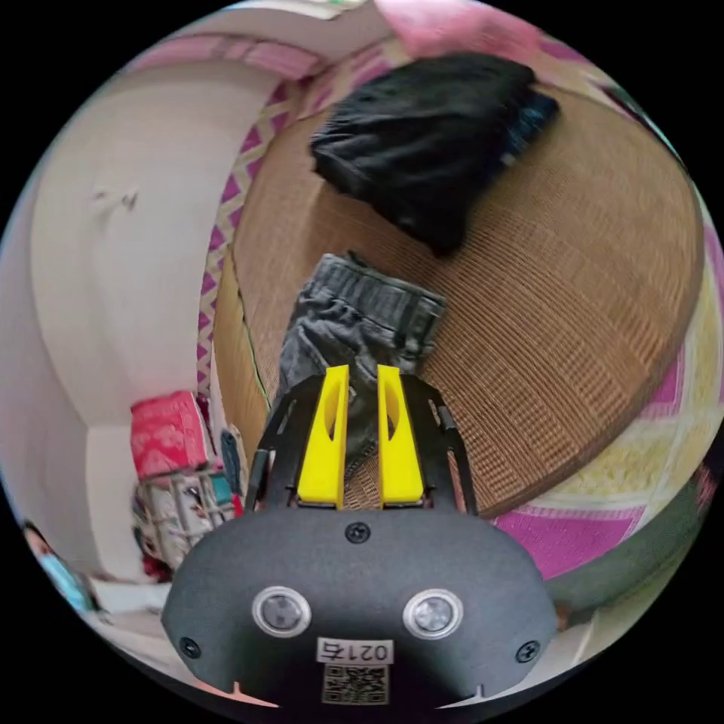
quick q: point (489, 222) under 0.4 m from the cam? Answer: Yes.
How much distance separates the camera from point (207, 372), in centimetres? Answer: Its depth is about 225.2 cm.
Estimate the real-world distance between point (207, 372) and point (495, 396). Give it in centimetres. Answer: About 294.2 cm, straight-line.
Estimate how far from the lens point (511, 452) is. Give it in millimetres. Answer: The camera is 193 mm from point (511, 452).
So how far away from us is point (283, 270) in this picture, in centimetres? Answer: Its depth is about 56.5 cm.
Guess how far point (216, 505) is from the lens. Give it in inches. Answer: About 82.0 in from the camera.
